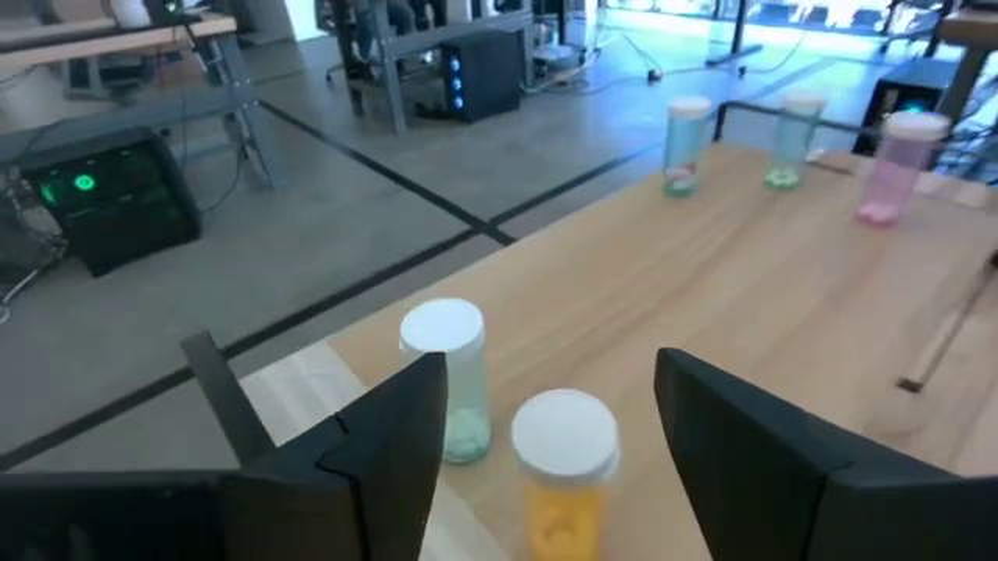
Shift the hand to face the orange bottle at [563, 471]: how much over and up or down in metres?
0.004 metres right; 0.026 metres down
